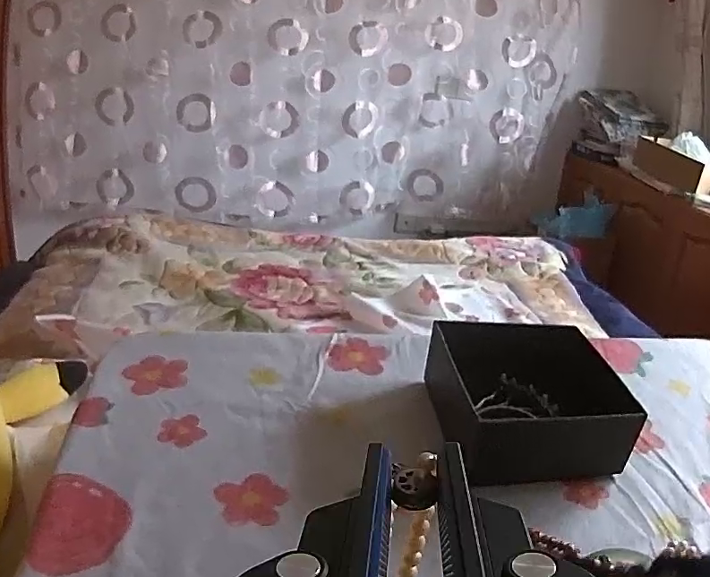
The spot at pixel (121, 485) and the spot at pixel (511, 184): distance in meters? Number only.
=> 2.22
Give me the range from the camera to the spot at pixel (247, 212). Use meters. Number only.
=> 2.16
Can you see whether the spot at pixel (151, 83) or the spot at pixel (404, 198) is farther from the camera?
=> spot at pixel (404, 198)
